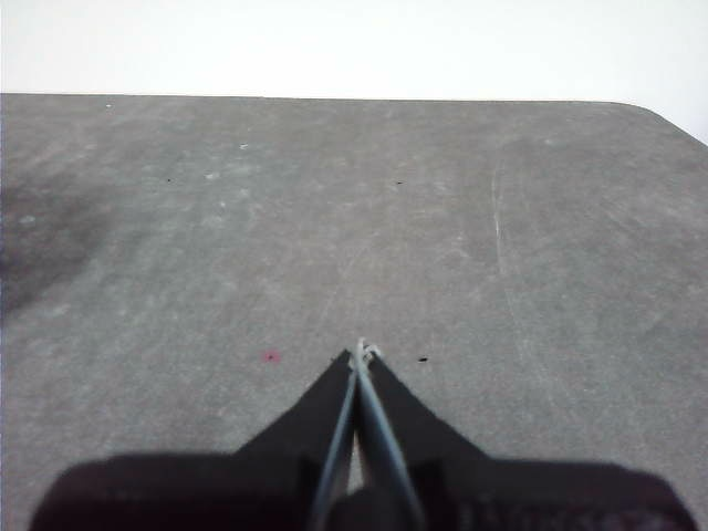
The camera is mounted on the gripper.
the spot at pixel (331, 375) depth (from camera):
11.0 cm
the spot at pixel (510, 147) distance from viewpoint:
58.3 cm
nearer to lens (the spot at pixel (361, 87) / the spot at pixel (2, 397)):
the spot at pixel (2, 397)
